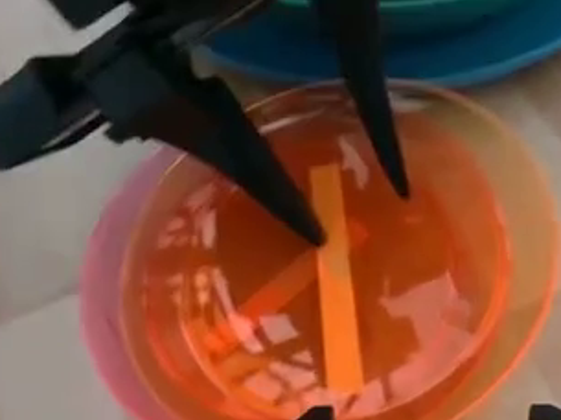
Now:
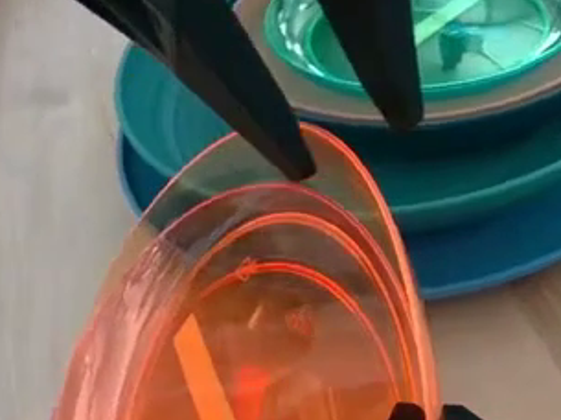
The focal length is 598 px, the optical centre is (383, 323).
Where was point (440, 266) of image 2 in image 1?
[459, 54]
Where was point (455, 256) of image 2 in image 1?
[471, 47]
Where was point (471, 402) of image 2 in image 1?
[490, 167]
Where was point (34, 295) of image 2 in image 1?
hidden
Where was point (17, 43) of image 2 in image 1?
out of view
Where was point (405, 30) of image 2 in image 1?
out of view
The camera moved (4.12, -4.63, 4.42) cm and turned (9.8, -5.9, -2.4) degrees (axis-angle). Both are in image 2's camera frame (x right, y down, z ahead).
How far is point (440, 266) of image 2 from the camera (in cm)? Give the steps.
In image 1: (459, 54)
Lens distortion: small
Without the rotation = (459, 54) rotated by (-9.8, 5.9, 2.4) degrees = (525, 170)
Shift in y = 170 − 266 = -96 px
Pixels from centre = 170 − 323 = -153 px
Depth = (focal length × move down − pixels from centre × move ahead) ÷ shift = (598 × (-4.63) − (-153) × 4.42) ÷ (-96) = (-2768.74 − (-676.26)) ÷ (-96) = -2092.48 ÷ (-96) = 21.8 cm
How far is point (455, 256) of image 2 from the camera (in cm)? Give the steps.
In image 1: (471, 47)
Lens distortion: small
Without the rotation = (471, 47) rotated by (-9.8, 5.9, 2.4) degrees = (537, 164)
Shift in y = 164 − 256 = -92 px
Pixels from centre = 164 − 323 = -159 px
Depth = (focal length × move down − pixels from centre × move ahead) ÷ shift = (598 × (-4.63) − (-159) × 4.42) ÷ (-92) = (-2768.74 − (-702.78)) ÷ (-92) = -2065.96 ÷ (-92) = 22.5 cm
